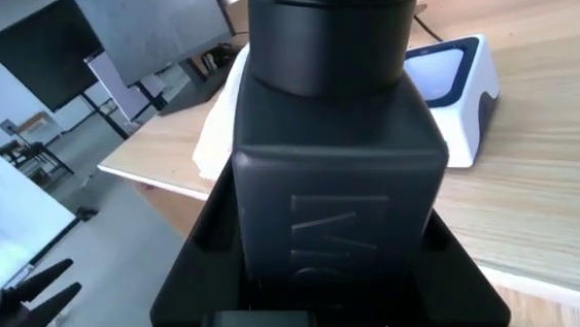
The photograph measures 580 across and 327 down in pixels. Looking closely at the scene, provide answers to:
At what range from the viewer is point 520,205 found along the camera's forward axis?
0.25 m

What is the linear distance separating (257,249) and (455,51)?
32.4cm

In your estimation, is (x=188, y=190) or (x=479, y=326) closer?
(x=479, y=326)

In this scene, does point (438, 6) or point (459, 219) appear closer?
point (459, 219)

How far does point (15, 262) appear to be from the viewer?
8.784ft

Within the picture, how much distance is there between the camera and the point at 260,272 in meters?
0.07

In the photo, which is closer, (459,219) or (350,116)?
(350,116)

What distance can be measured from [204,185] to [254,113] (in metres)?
0.51

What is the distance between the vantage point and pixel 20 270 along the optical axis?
2679 millimetres

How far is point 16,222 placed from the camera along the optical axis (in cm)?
266.9

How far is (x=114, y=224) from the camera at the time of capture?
260.0 cm

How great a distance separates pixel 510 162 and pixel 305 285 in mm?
277

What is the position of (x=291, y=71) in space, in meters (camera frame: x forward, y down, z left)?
(0.064, -0.017, 0.000)

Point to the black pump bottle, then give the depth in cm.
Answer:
(334,174), 5.6 cm

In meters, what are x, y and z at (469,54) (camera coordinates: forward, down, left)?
(0.303, -0.098, -0.161)

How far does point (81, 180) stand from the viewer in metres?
3.90

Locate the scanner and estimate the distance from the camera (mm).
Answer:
(450, 87), 291 mm

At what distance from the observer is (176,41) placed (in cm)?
90.0

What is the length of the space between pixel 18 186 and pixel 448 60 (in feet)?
10.95
